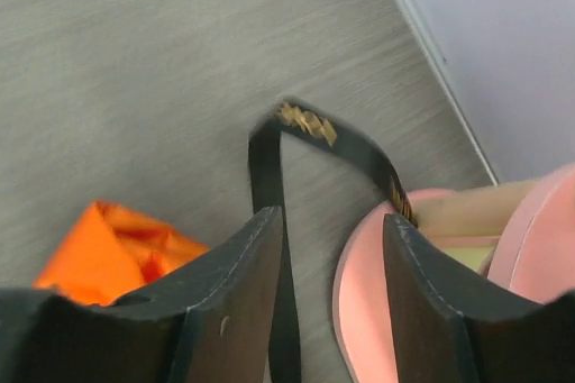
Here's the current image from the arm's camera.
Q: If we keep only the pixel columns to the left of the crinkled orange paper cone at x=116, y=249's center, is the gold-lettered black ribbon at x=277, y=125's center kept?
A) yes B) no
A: B)
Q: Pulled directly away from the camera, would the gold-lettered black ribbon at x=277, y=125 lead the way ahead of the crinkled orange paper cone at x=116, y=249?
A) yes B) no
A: A)
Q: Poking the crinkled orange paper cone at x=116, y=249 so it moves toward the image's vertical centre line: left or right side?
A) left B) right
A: A)
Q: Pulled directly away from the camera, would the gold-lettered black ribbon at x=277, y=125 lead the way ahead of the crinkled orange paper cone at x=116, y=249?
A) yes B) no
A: A)
